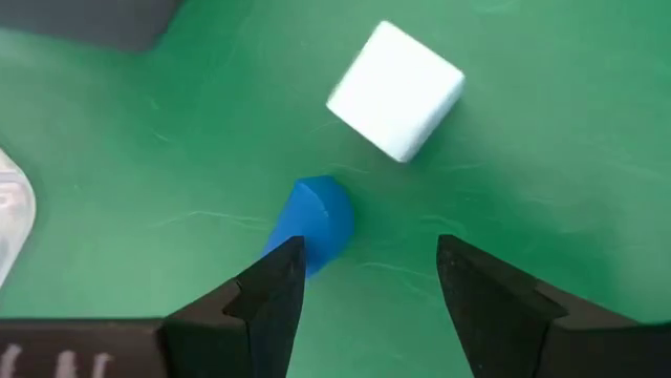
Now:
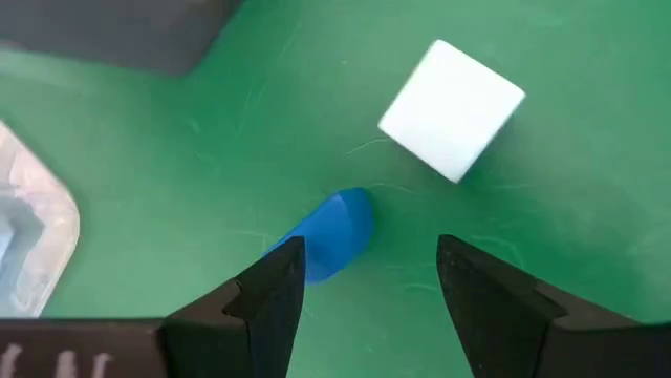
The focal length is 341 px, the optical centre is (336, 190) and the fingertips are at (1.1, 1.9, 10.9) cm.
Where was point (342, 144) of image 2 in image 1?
[300, 126]
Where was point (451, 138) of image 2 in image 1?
[392, 117]
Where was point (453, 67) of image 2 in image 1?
[396, 49]
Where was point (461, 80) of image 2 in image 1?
[404, 60]
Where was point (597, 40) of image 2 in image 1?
[534, 27]
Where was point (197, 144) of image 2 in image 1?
[156, 123]
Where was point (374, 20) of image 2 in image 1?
[328, 1]
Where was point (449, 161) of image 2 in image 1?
[394, 142]
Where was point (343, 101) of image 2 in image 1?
[299, 82]
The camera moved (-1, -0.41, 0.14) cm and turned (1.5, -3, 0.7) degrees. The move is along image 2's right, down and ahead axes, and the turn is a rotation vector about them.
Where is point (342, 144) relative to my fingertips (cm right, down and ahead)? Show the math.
Match in image 1: (300, 126)
Lens distortion: small
Corrected for the turn = (300, 126) rotated by (-1.5, 3, -0.7) degrees = (317, 136)
Disparity in x = 317 - 342 = -25 px
Pixels from centre = 317 - 336 = -19 px
Depth = (focal length × move right - pixels from centre × move ahead) / disparity = (341 × (-1) - (-19) × 0.14) / (-25) = (-341 - (-2.66)) / (-25) = -338.34 / (-25) = 13.5 cm
Right of the camera = (x - centre x) × depth / focal length = (342 - 336) × 13.5 / 341 = 0.2 cm
Down from the camera = (y - centre y) × depth / focal length = (144 - 190) × 13.5 / 341 = -1.8 cm
Offset = (right, down, depth) - fingertips = (0.2, -1.8, 13.5) - (1.1, 1.9, 10.9) = (-0.9, -3.7, 2.6) cm
Is that point where the fingertips would close? no
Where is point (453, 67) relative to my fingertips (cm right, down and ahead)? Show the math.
Match in image 1: (396, 49)
Lens distortion: small
Corrected for the turn = (396, 49) rotated by (-1.5, 3, -0.7) degrees = (412, 57)
Disparity in x = 412 - 453 = -41 px
Pixels from centre = 412 - 336 = 76 px
Depth = (focal length × move right - pixels from centre × move ahead) / disparity = (341 × (-1) - 76 × 0.14) / (-41) = (-341 - 10.64) / (-41) = -351.64 / (-41) = 8.6 cm
Right of the camera = (x - centre x) × depth / focal length = (453 - 336) × 8.6 / 341 = 3.0 cm
Down from the camera = (y - centre y) × depth / focal length = (67 - 190) × 8.6 / 341 = -3.1 cm
Offset = (right, down, depth) - fingertips = (3.0, -3.1, 8.6) - (1.1, 1.9, 10.9) = (1.9, -5.0, -2.3) cm
Is that point where the fingertips would close? no
